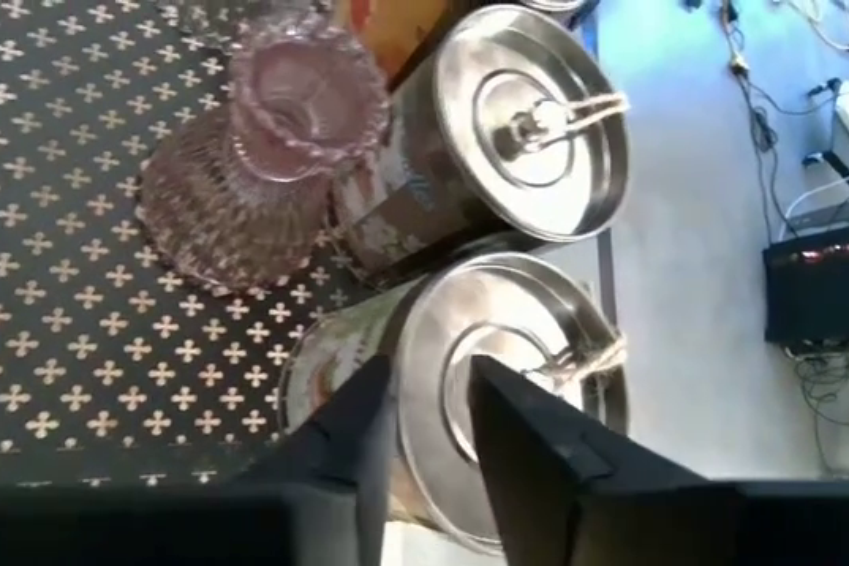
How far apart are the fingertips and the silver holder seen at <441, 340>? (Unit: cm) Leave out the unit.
0.9
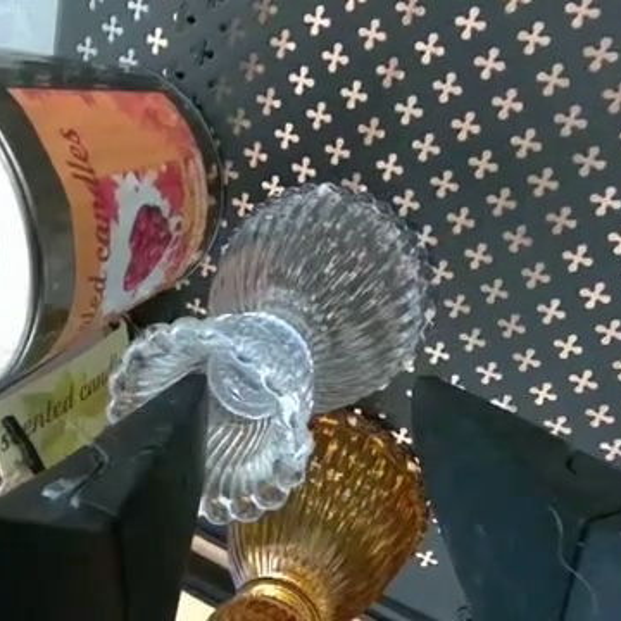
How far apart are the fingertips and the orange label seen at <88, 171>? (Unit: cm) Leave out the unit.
6.7
